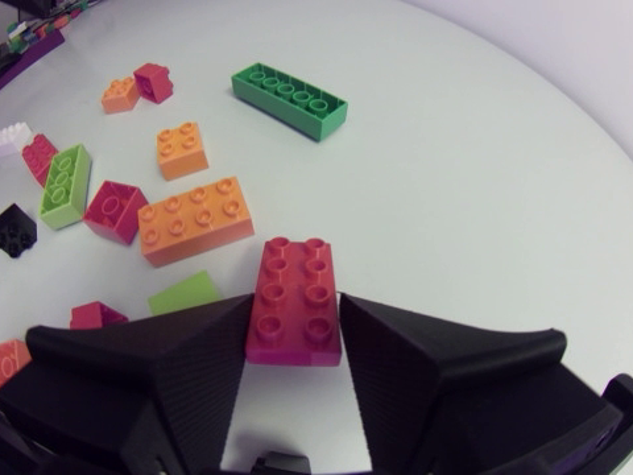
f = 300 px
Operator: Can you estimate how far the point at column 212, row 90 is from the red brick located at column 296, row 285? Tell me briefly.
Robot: It comes to 21.5 cm.
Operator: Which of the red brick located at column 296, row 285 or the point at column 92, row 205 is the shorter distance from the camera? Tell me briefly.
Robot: The red brick located at column 296, row 285, by the look of it.
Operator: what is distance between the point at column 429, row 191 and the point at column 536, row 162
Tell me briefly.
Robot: Just about 14.2 cm.
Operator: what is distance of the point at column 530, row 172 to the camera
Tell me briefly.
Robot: It's roughly 21.9 cm from the lens.
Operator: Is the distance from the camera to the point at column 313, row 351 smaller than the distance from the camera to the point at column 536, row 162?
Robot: yes
